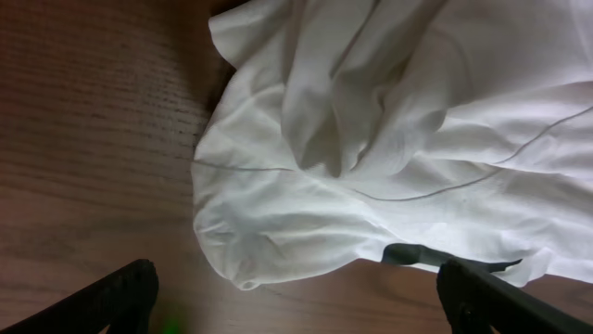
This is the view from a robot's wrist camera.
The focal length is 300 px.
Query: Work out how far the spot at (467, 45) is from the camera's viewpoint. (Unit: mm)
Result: 77mm
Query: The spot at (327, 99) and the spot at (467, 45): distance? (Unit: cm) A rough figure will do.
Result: 4cm
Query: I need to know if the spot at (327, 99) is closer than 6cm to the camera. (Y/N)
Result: N
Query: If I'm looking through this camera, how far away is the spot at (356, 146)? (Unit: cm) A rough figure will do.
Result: 7cm
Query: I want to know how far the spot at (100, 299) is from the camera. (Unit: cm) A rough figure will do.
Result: 7cm
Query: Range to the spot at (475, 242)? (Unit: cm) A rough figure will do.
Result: 16cm
